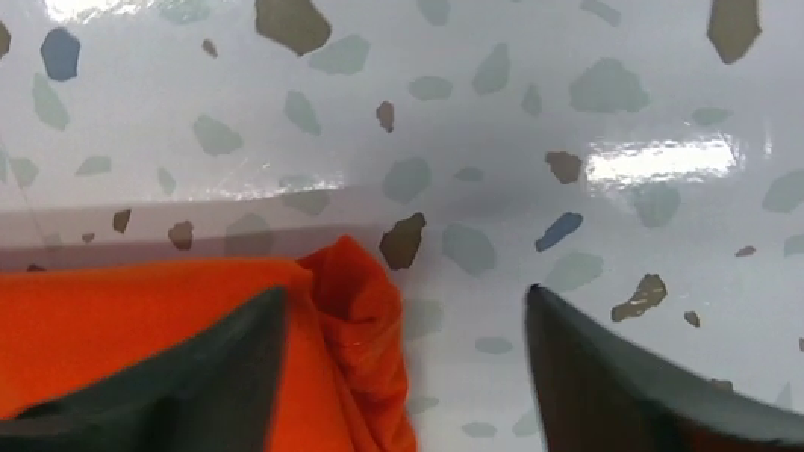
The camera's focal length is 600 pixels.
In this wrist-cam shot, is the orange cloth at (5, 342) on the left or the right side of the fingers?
left

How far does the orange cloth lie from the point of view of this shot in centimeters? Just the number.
17.0

